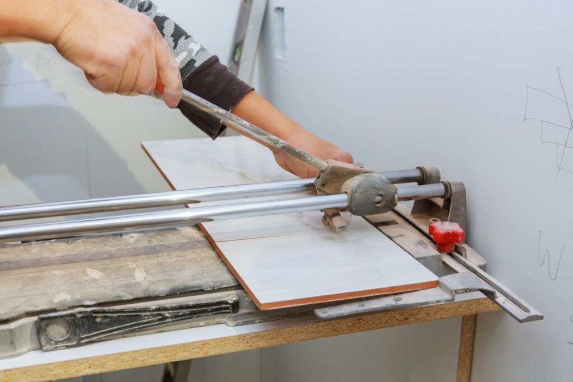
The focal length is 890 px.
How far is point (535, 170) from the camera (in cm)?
110.3
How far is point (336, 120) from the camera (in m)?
1.644
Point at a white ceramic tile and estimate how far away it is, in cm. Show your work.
Position in the image: (285, 237)
Edges: (143, 144), (432, 286)
Size in pixels = sqrt((432 - 143)^2 + (286 - 144)^2) = 322 px
Real size ≈ 42.0 cm
Depth = focal length * real size / size in pixels = 890 * 42.0 / 322 = 116.1 cm
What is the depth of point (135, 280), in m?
1.076
